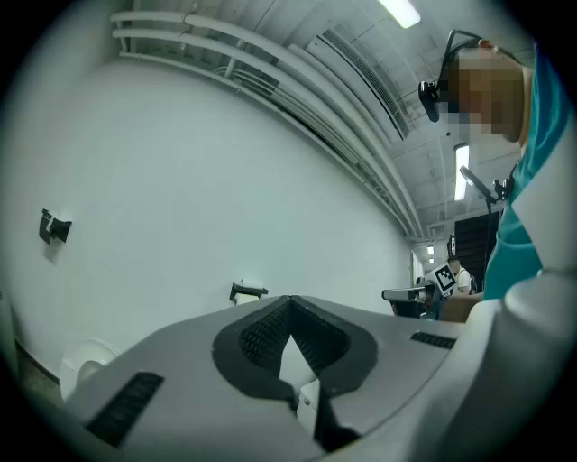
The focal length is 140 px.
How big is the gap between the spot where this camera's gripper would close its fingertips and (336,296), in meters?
1.141

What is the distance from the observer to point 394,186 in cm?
163.2

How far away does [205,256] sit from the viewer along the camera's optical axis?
0.586 m

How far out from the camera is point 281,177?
0.950m

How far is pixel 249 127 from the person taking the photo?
865 millimetres

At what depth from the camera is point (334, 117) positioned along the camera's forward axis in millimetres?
983

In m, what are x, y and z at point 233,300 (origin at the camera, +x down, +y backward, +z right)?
(0.342, -0.608, -0.276)

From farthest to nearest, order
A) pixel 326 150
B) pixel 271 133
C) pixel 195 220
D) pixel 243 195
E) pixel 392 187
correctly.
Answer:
1. pixel 392 187
2. pixel 326 150
3. pixel 271 133
4. pixel 243 195
5. pixel 195 220

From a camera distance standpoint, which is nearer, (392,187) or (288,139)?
(288,139)

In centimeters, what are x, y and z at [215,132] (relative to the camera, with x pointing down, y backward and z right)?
(-64.6, -71.0, -47.3)

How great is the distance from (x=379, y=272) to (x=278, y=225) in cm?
165.8

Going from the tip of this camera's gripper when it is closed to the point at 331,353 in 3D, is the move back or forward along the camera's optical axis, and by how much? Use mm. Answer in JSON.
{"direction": "back", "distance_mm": 50}

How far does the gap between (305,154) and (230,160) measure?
71.8cm

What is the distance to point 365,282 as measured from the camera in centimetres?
138.0

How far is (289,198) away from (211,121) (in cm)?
77.6

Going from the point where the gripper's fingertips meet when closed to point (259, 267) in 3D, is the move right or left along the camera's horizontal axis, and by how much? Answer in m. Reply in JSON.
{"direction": "left", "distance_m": 0.171}

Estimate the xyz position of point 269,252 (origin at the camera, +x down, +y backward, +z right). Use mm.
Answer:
(123, -785, -114)

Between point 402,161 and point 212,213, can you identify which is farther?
point 402,161

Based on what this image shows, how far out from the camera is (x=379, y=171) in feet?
4.663

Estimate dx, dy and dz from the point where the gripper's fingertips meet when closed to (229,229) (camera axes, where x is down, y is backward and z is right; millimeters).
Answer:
(-62, -568, -317)

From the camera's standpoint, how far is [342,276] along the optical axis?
3.737 ft

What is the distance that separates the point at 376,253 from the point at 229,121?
85.17 inches

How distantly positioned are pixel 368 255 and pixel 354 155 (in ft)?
4.000

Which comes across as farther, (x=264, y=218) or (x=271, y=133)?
(x=271, y=133)

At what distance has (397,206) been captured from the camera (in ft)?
6.817

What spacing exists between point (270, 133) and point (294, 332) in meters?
1.250

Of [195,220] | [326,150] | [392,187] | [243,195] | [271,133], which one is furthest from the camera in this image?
[392,187]
